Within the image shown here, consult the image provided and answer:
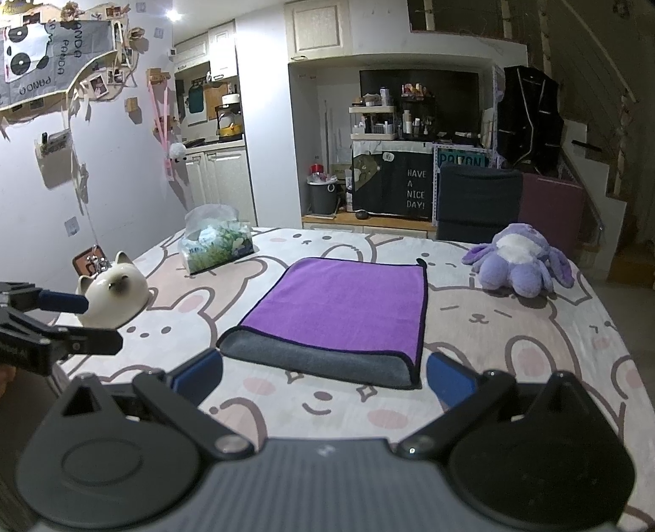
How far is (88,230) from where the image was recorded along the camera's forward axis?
2.955ft

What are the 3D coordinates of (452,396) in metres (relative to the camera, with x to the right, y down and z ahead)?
(0.047, 0.048, 0.105)

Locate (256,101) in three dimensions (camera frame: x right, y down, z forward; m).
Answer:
(-0.548, -1.294, 2.186)

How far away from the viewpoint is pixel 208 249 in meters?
0.701

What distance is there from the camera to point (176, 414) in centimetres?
6.4

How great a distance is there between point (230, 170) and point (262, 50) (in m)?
1.077

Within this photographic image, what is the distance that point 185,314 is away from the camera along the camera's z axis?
0.560 meters

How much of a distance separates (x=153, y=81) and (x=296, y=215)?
5.441 ft

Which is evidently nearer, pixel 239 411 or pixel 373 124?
pixel 239 411

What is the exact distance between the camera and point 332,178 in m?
2.472

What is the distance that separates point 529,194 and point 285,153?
1778mm

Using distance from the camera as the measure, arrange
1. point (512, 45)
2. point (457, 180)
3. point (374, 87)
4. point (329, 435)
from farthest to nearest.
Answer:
point (374, 87), point (512, 45), point (457, 180), point (329, 435)

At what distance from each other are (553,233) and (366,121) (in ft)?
5.035

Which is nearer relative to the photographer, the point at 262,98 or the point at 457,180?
the point at 457,180

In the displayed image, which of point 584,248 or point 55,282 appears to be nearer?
point 55,282

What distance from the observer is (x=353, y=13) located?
1.631 m

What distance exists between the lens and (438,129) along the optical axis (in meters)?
2.205

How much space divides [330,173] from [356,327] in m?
2.391

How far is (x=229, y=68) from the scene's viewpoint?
2.131 meters

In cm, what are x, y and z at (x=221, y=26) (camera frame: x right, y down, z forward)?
(-87.1, -200.0, 194.5)

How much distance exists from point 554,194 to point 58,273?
2.508 metres

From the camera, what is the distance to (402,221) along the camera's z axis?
2332 millimetres

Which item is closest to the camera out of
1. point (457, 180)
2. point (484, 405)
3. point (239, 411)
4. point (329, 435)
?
point (484, 405)
